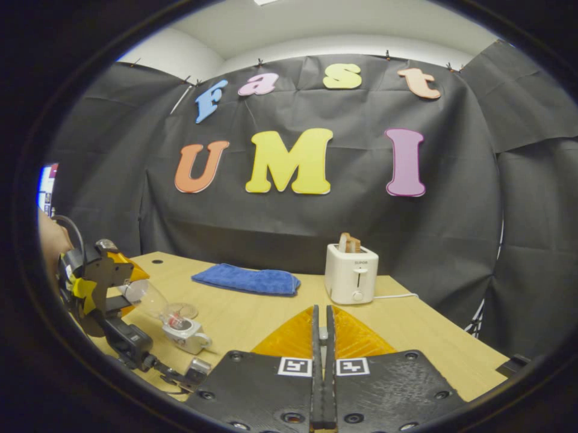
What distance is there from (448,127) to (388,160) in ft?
1.133

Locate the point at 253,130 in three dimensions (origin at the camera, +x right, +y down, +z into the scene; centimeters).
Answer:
(-18.6, -45.5, 82.8)

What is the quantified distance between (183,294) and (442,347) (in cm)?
67.1

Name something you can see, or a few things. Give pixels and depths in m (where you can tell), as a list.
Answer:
- bottle (148, 297)
- teapot (189, 334): 0.206 m
- cloth (245, 279): 0.615 m

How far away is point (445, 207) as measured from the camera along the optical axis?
1.708 feet

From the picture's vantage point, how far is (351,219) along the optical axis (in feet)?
2.211

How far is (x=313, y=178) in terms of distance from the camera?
72.4 centimetres

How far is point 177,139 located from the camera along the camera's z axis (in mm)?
977

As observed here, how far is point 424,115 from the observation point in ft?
1.793

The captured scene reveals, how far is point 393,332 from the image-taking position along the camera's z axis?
11.66 inches

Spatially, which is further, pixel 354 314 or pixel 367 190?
pixel 367 190

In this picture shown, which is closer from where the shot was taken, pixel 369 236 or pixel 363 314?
pixel 363 314

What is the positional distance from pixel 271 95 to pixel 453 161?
0.914m

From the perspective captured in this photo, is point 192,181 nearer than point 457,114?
No

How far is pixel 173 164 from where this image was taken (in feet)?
3.100

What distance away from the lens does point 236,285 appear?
1.871 ft

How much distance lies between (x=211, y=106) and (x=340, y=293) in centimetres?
130.1

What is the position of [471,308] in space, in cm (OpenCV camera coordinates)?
(70.4, 43.1, 42.4)
